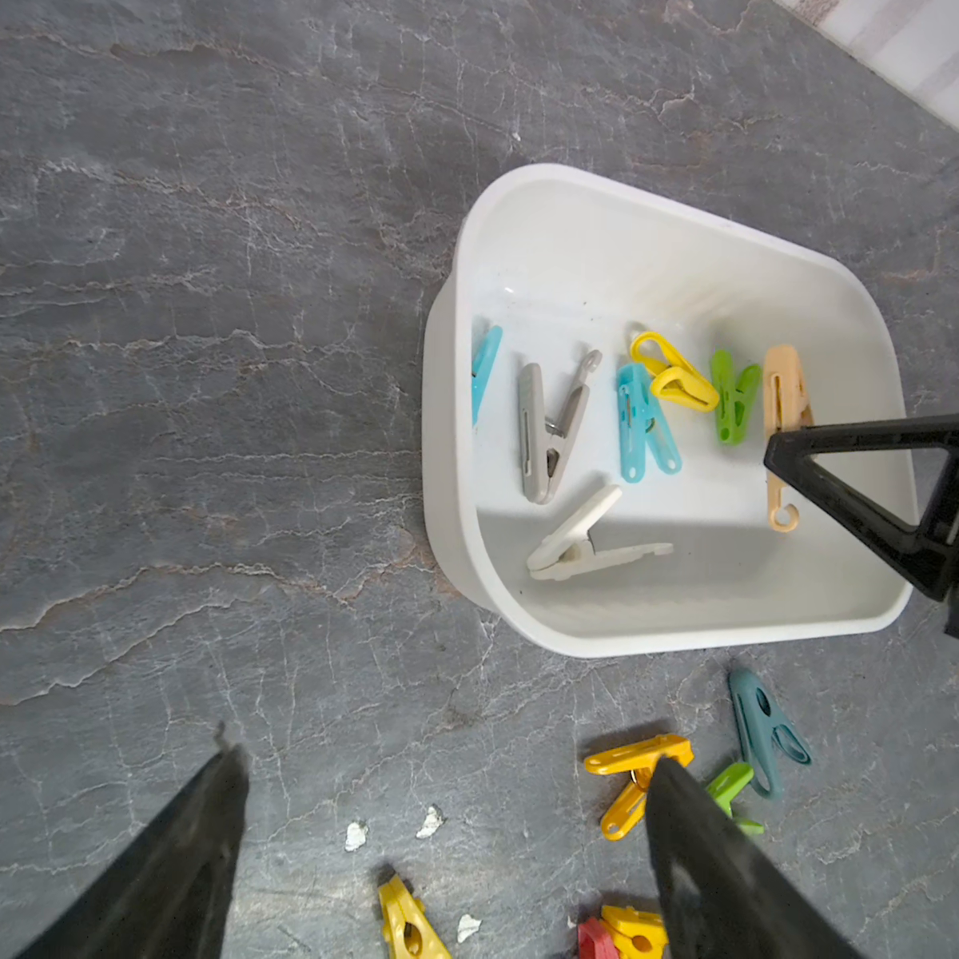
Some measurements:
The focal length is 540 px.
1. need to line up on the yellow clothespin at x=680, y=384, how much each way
Right: 0.120 m, up: 0.005 m.
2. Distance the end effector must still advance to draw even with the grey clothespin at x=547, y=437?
0.156 m.
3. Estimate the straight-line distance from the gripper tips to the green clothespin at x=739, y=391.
0.286 m.
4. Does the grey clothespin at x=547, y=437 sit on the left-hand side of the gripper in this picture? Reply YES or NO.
NO.
